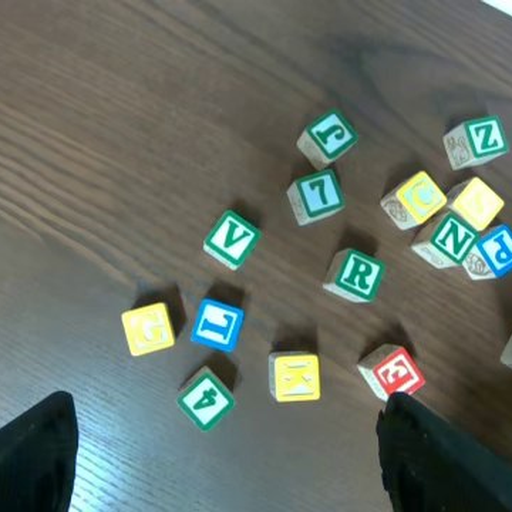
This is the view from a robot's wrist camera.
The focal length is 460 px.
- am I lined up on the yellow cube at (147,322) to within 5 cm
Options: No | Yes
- No
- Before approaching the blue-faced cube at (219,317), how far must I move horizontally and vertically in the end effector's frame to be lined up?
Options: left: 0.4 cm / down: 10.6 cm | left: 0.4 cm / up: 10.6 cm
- left: 0.4 cm / down: 10.6 cm
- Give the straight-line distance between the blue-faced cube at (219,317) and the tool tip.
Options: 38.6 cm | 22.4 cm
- 22.4 cm
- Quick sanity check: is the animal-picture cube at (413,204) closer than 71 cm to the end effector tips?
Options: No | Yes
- Yes
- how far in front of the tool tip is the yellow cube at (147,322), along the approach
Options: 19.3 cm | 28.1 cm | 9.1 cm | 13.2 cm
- 19.3 cm
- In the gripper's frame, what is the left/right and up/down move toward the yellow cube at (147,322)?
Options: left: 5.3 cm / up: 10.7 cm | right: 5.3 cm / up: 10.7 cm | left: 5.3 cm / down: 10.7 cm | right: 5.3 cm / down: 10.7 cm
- left: 5.3 cm / down: 10.7 cm
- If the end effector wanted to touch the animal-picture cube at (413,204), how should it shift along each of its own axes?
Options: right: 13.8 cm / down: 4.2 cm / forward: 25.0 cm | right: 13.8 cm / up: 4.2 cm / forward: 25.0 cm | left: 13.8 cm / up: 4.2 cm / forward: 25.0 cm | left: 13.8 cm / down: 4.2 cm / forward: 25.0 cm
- right: 13.8 cm / down: 4.2 cm / forward: 25.0 cm
